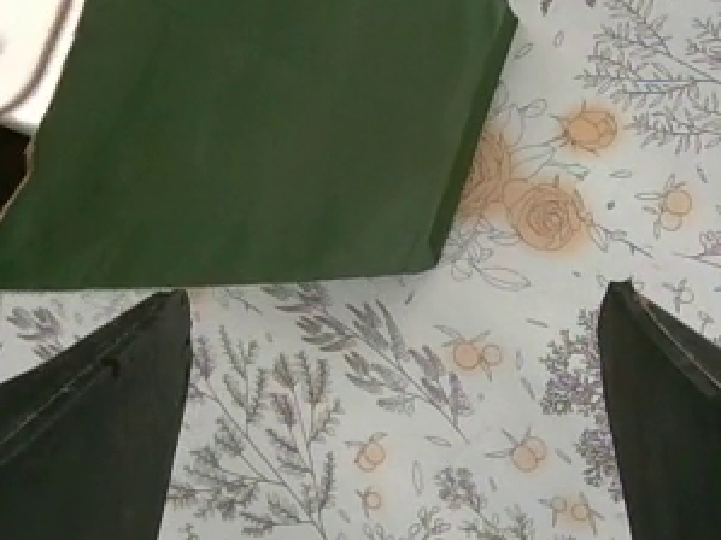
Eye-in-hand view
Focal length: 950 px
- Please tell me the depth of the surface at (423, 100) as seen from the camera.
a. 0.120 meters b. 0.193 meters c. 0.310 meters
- c.
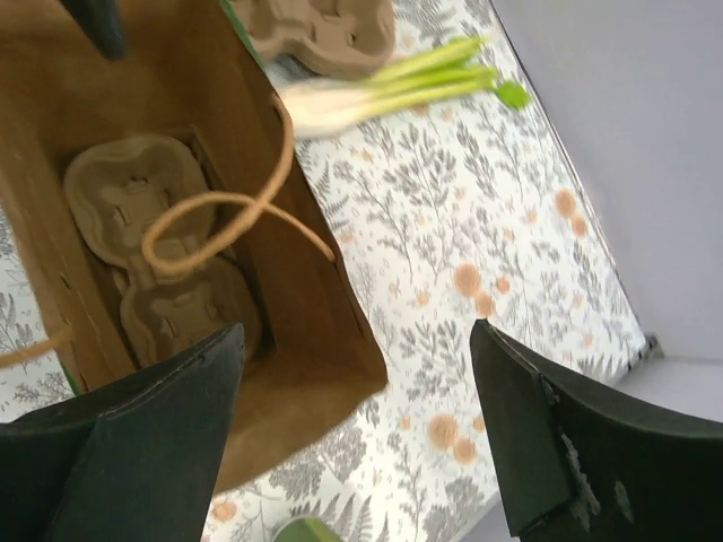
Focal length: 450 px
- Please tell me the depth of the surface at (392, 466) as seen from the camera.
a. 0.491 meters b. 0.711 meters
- a.
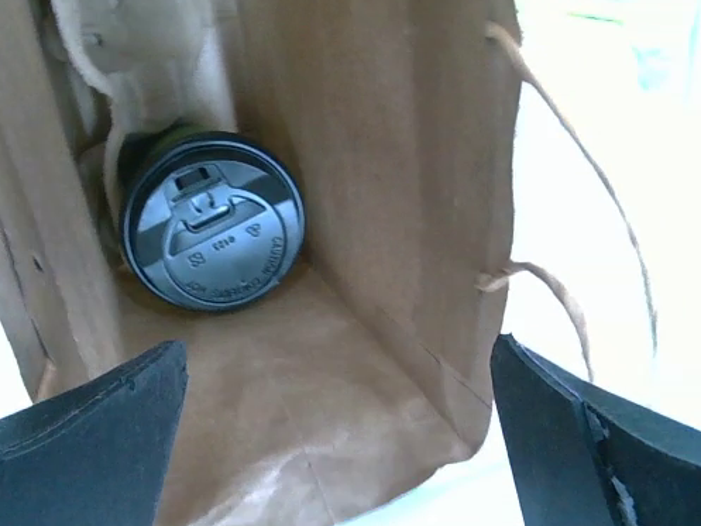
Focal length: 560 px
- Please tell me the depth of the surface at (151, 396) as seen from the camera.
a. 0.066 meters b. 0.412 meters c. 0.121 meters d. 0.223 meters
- c.
